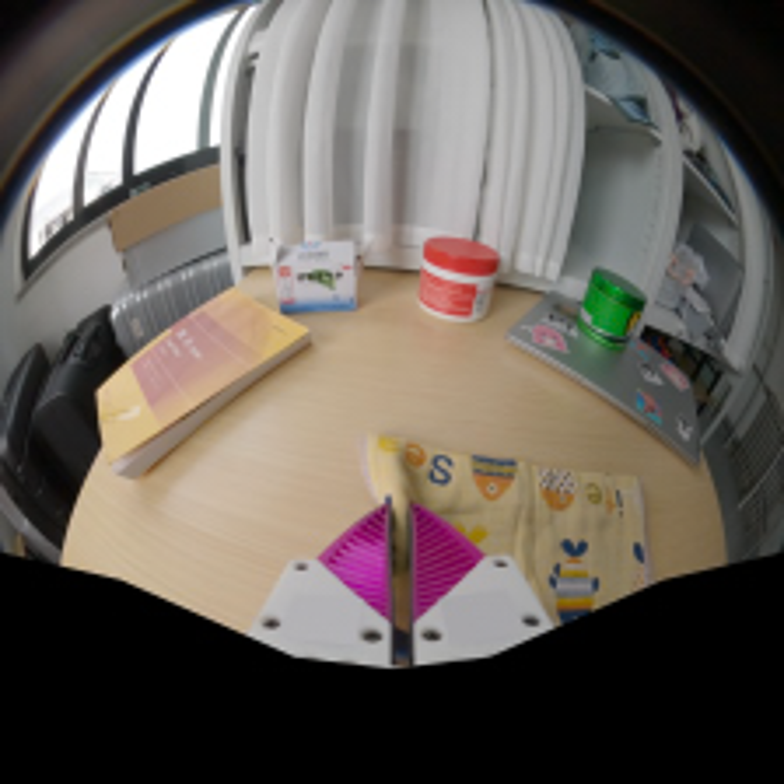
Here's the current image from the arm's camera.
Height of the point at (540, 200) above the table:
16.8 cm
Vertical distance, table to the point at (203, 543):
0.0 cm
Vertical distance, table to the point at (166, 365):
2.2 cm
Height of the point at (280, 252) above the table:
8.2 cm
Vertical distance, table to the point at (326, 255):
7.3 cm
